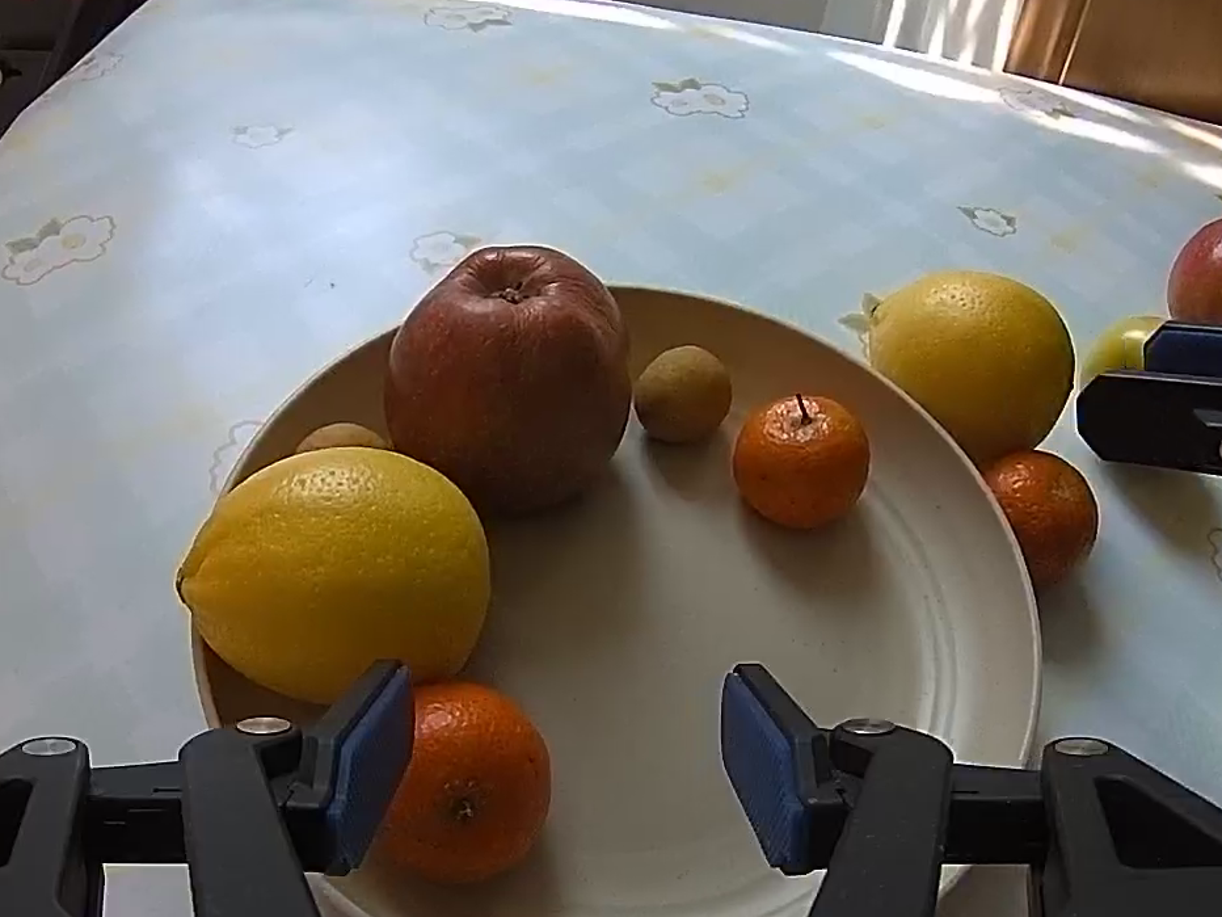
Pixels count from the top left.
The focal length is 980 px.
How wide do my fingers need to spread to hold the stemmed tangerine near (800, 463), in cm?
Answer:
about 3.7 centimetres
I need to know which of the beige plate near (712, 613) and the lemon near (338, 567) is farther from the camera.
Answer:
the beige plate
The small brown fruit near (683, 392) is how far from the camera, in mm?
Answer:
about 266 millimetres
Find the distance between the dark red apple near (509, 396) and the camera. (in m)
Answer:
about 0.222 metres
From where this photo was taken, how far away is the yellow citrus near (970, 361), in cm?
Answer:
about 25.6 centimetres
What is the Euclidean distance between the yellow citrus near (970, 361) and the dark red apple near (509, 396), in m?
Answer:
about 0.131 metres
